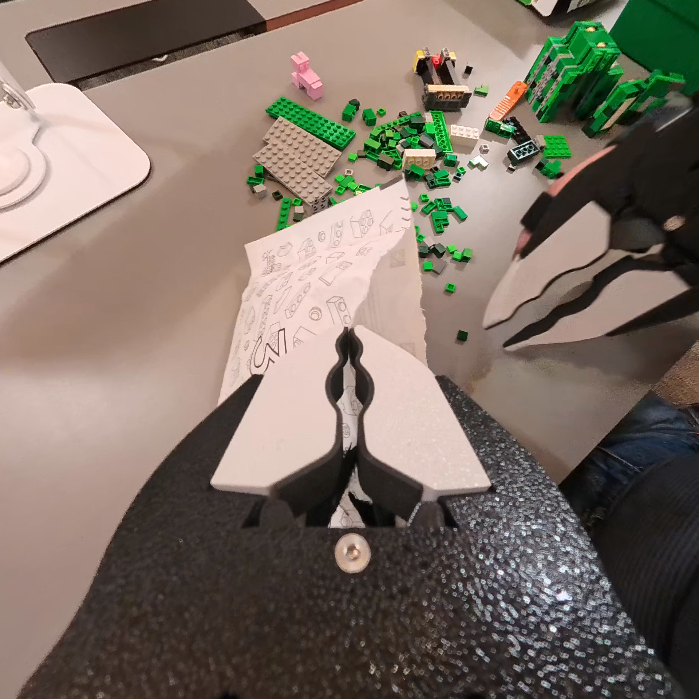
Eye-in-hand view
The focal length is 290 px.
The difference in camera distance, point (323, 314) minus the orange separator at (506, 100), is -20.5 cm.
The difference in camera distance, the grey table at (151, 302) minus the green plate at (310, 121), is -7.4 cm.
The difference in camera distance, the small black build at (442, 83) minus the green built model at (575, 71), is 4.7 cm.
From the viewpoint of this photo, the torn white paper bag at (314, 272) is 17.6 cm away.
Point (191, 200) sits 28.2 cm from the camera.
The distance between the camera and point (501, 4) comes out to 42.9 cm.
